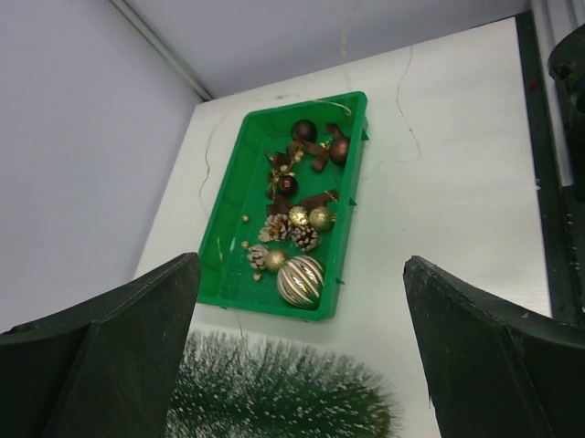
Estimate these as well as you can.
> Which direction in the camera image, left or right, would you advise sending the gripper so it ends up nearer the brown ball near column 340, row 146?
right
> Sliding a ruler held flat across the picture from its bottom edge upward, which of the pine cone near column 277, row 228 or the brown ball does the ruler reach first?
the pine cone
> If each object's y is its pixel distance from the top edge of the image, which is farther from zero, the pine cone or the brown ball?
the pine cone
